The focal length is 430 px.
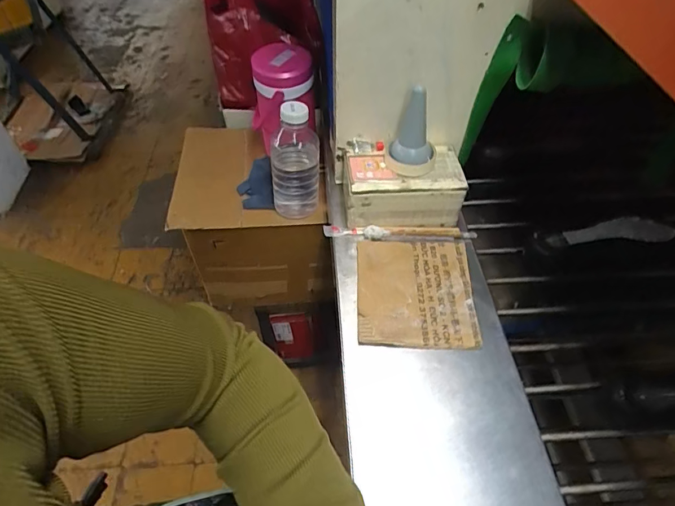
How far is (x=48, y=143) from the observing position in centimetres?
210.0

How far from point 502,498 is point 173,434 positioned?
1112 mm

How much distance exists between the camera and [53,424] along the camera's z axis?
6.11 inches

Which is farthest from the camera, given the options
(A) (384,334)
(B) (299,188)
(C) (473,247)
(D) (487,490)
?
(B) (299,188)

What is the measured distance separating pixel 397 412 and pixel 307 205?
18.66 inches

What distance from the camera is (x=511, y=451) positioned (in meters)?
0.52

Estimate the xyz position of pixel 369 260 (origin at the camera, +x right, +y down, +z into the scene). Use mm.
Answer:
(52, 12, 710)

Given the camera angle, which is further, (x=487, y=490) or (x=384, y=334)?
(x=384, y=334)

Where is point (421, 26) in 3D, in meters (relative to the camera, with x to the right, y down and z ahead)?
(0.124, -0.332, 0.636)

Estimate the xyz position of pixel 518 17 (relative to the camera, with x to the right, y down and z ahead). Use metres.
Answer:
(0.261, -0.340, 0.625)

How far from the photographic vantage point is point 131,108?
2.58 m

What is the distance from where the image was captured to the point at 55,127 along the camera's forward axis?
213.3 centimetres

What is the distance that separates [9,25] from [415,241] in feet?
6.95

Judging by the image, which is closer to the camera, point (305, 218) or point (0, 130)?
point (305, 218)

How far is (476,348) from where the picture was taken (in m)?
0.61

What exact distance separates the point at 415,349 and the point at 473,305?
4.89 inches

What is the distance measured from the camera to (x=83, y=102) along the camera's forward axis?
231.4 cm

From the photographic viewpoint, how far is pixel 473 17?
620 millimetres

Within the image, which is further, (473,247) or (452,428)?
(473,247)

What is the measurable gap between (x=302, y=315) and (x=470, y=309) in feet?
2.18

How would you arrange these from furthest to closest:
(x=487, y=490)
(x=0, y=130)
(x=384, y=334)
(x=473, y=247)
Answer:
1. (x=0, y=130)
2. (x=473, y=247)
3. (x=384, y=334)
4. (x=487, y=490)

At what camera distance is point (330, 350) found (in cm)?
135.2

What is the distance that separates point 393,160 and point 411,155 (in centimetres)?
3.2
